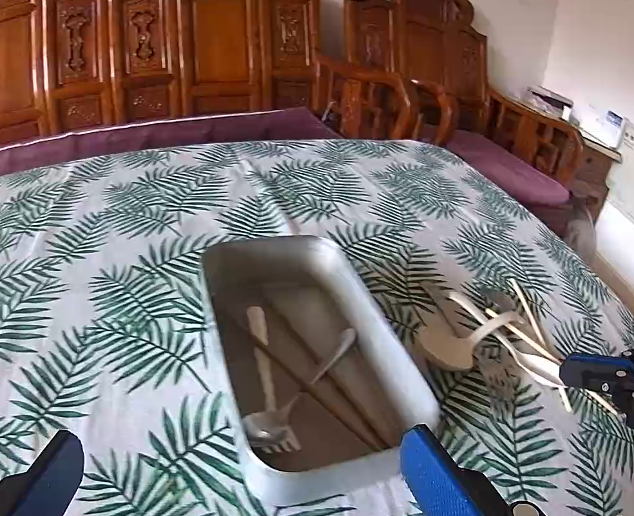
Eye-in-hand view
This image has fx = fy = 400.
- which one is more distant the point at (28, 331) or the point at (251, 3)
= point at (251, 3)
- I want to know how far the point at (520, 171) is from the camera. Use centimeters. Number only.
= 121.5
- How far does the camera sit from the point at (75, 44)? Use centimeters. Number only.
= 95.3
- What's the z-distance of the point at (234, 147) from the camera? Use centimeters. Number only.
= 66.2
